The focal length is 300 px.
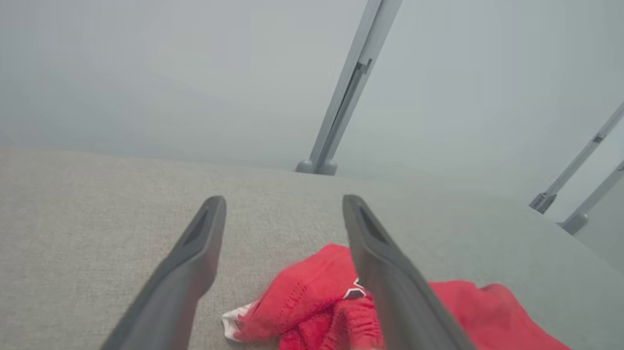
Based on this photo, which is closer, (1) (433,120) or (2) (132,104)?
(2) (132,104)

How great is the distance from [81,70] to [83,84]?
25mm

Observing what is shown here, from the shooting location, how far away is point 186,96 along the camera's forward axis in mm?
562

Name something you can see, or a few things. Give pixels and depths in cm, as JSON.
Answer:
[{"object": "garment", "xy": [312, 309], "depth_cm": 17.6}]

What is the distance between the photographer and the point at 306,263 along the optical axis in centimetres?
20.7

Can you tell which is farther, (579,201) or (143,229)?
(579,201)

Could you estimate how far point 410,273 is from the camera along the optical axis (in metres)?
0.07

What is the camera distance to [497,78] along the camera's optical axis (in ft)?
2.63

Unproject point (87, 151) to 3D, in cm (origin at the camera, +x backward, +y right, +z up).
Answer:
(-54.9, -44.1, 4.8)

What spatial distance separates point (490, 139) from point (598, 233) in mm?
520

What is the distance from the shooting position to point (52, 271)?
0.19 metres

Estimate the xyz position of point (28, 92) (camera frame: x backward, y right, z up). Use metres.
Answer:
(-0.461, -0.483, 0.142)

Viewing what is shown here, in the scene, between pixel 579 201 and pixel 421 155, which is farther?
pixel 579 201

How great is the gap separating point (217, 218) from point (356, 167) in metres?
0.76

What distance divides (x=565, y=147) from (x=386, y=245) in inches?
50.66

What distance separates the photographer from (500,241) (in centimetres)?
43.5

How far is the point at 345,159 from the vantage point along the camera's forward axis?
0.81 metres

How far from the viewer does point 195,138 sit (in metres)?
0.61
